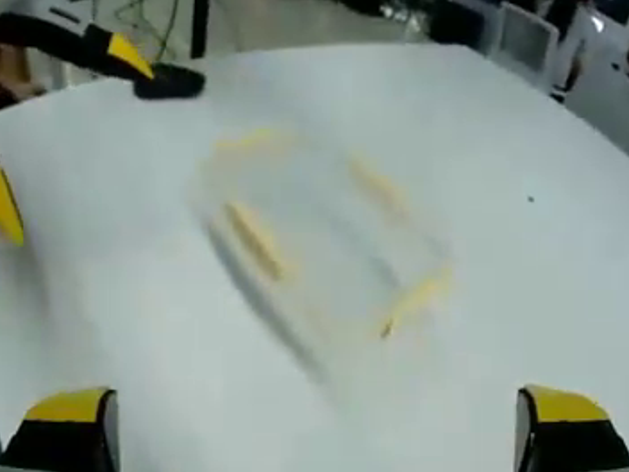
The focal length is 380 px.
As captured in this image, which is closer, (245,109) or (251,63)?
(245,109)

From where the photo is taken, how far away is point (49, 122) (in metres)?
0.379

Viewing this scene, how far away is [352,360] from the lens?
0.254m

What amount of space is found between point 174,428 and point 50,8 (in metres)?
0.289

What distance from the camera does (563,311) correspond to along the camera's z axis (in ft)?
1.033

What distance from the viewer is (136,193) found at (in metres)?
0.324

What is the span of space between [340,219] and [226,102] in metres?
0.241

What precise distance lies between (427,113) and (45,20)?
528 mm

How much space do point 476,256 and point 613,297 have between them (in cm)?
20.3

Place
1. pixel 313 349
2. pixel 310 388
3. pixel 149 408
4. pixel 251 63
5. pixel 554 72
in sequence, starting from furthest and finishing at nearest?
1. pixel 554 72
2. pixel 251 63
3. pixel 313 349
4. pixel 310 388
5. pixel 149 408

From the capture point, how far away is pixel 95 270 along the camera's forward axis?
260mm

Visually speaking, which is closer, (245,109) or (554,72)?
(245,109)

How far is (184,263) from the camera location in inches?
11.14

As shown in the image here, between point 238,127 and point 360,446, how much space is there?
358 millimetres

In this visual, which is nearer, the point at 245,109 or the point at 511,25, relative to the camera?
the point at 245,109

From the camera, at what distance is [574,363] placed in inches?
10.72

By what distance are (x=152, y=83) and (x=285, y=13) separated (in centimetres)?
373.2

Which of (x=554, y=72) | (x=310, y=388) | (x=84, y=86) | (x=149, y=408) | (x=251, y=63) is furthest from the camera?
(x=554, y=72)

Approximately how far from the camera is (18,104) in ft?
1.305

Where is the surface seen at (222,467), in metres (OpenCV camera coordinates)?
(-0.053, 0.136, 0.187)

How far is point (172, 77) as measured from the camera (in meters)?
0.449

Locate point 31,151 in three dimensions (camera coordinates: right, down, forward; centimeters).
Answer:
(-32.6, -9.2, 33.8)

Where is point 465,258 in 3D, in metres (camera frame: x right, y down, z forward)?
(0.145, 0.023, 0.344)
